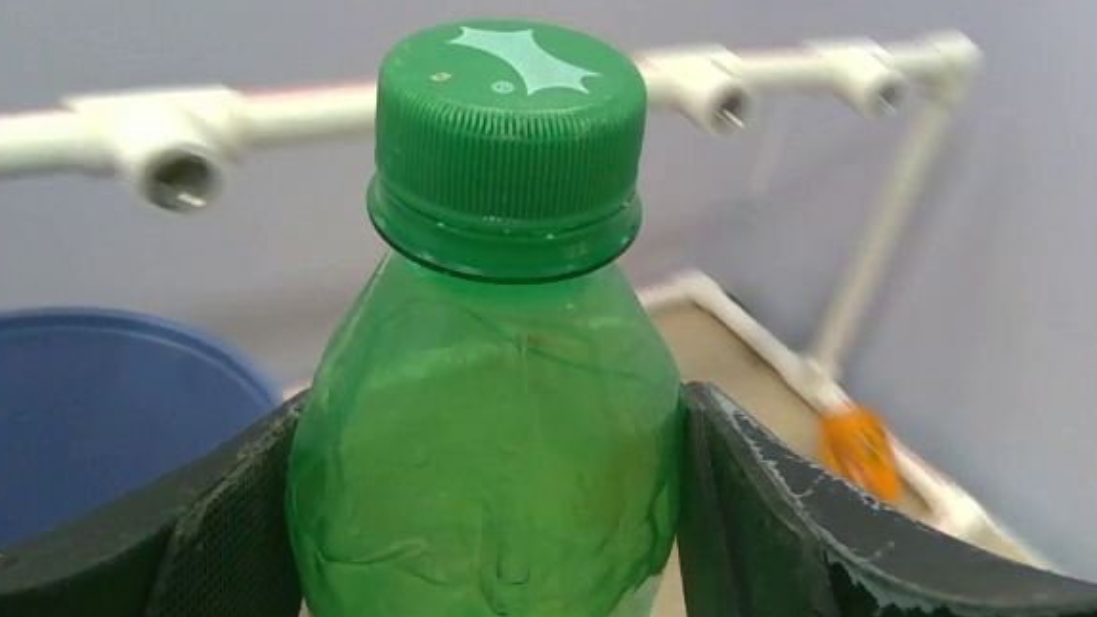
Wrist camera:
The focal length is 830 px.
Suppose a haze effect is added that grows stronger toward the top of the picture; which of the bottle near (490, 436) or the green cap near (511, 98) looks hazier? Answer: The green cap
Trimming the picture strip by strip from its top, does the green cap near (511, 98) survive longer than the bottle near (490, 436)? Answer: No
